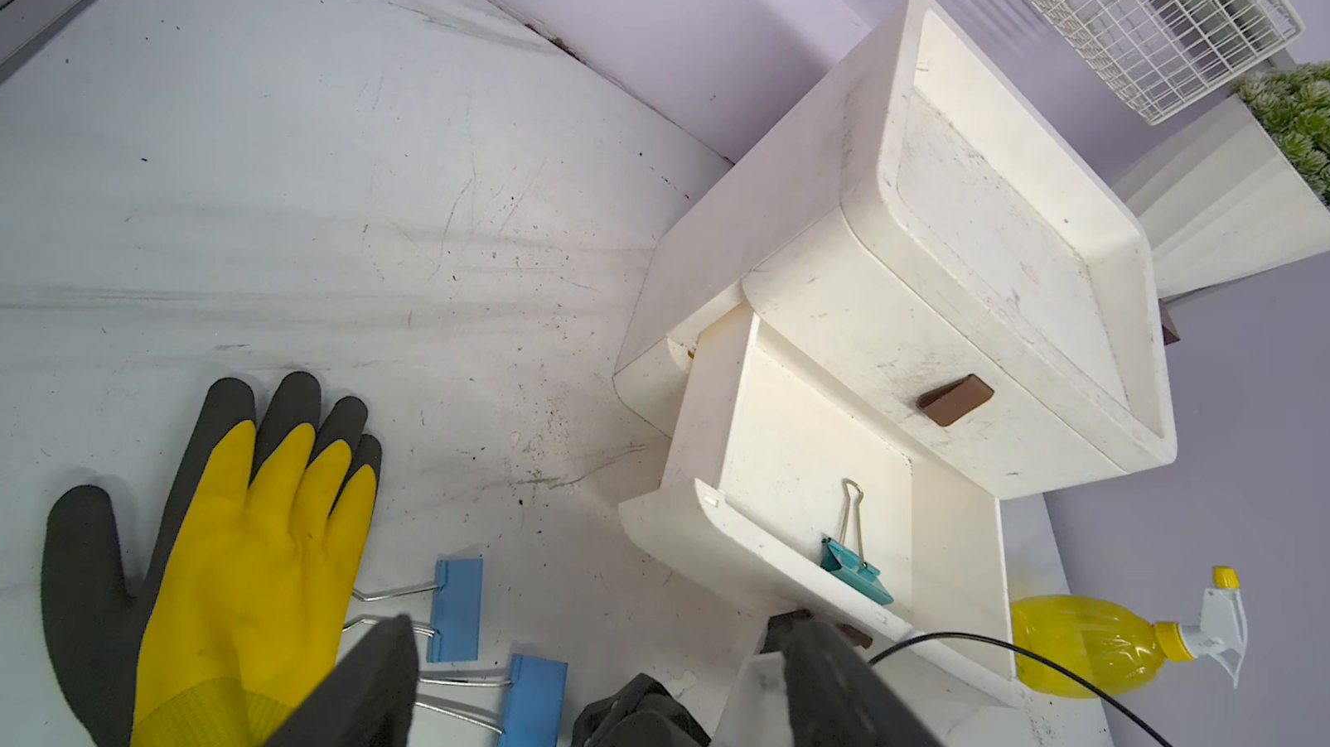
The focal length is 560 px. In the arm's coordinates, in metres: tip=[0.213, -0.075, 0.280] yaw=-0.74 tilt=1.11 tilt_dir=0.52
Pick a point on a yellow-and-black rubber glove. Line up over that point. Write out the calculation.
Yellow-and-black rubber glove: at (189, 662)
Going straight down, the gripper lands at: (343, 685)
Offset right in the image ≈ -0.068 m
Offset up in the image ≈ 0.007 m
Image right, in the arm's axes = (cos(yaw), sin(yaw)) = (cos(-0.74), sin(-0.74)) = (0.738, -0.674)
Image up, in the arm's axes = (-sin(yaw), cos(yaw)) = (0.674, 0.738)
Move = offset right * image right + offset up * image up = -0.068 * (0.738, -0.674) + 0.007 * (0.674, 0.738) = (-0.045, 0.051) m
Target = tip + move = (0.213, -0.075) + (-0.045, 0.051) = (0.168, -0.024) m
Length of the move = sqrt((-0.045)^2 + 0.051^2) = 0.068 m
Lined up to begin with (within 0.02 m)? 0.068 >= 0.02, so no
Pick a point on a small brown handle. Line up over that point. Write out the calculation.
Small brown handle: at (946, 402)
Going straight down, the gripper lands at: (343, 685)
Offset right in the image ≈ 0.276 m
Offset up in the image ≈ 0.135 m
Image right, in the arm's axes = (cos(yaw), sin(yaw)) = (cos(-0.74), sin(-0.74)) = (0.738, -0.674)
Image up, in the arm's axes = (-sin(yaw), cos(yaw)) = (0.674, 0.738)
Move = offset right * image right + offset up * image up = 0.276 * (0.738, -0.674) + 0.135 * (0.674, 0.738) = (0.295, -0.086) m
Target = tip + move = (0.213, -0.075) + (0.295, -0.086) = (0.508, -0.161) m
Length of the move = sqrt(0.295^2 + (-0.086)^2) = 0.307 m
Lined up to begin with (within 0.02 m)? 0.307 >= 0.02, so no
